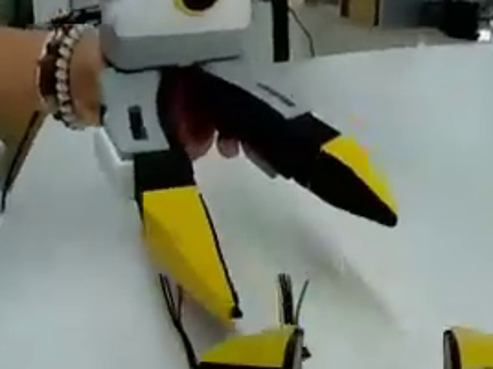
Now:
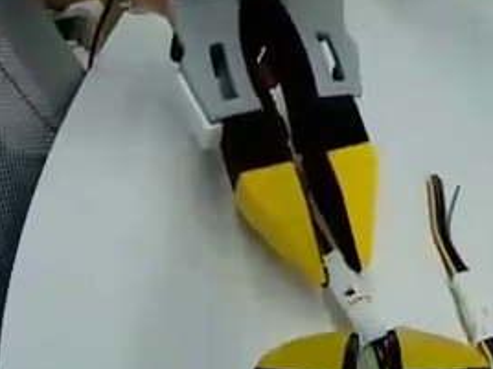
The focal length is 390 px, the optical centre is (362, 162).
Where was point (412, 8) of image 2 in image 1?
hidden
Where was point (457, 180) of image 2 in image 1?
[305, 267]
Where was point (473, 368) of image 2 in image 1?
on the gripper
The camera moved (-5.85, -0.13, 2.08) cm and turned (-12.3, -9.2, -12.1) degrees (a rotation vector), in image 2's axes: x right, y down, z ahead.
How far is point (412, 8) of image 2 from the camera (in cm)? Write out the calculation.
Match in image 1: hidden, so can't triangulate
Depth by eye ~ 42.7 cm
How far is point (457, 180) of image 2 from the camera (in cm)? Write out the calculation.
Match in image 1: (305, 267)
Lens distortion: small
Without the rotation = (305, 267) rotated by (12.3, 9.2, 12.1) degrees = (357, 173)
Shift in x = 357 - 457 = -100 px
Pixels from centre = 357 - 362 = -5 px
Depth = (focal length * move right - pixels from centre * move ahead) / shift = (390 * (-5.85) - (-5) * 2.08) / (-100) = (-2281.5 - (-10.4)) / (-100) = -2271.1 / (-100) = 22.7 cm
